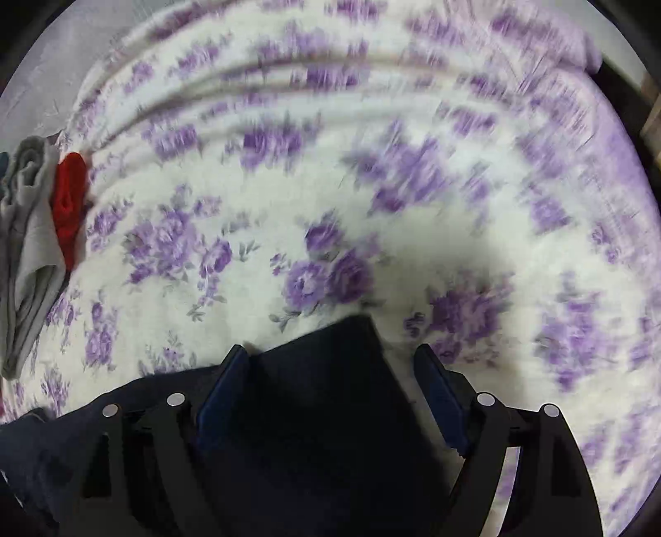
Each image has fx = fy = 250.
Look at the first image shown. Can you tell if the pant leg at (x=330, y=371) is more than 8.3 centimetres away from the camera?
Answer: Yes.
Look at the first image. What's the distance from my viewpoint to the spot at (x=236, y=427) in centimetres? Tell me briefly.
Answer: 10.1 centimetres from the camera.
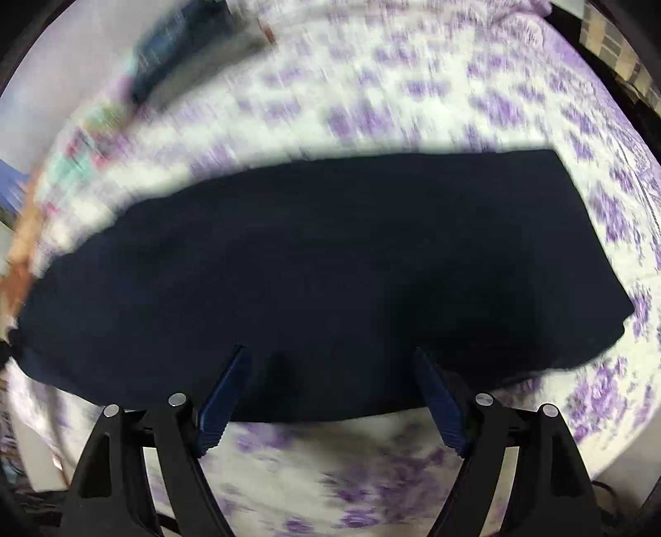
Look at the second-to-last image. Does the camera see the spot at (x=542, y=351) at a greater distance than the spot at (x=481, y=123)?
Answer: No.
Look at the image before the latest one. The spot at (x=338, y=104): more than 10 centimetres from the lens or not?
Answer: Yes.
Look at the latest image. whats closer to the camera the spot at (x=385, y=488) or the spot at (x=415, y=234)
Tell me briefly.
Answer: The spot at (x=385, y=488), by the look of it.
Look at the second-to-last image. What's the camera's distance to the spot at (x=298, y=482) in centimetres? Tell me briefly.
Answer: Estimated at 9.1 centimetres.
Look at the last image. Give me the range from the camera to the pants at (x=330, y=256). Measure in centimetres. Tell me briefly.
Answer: Maybe 15.9 centimetres.
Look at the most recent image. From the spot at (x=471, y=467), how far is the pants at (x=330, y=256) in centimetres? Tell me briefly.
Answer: 13.6 centimetres or so.
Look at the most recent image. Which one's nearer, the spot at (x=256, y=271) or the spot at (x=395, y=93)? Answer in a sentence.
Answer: The spot at (x=256, y=271) is closer.
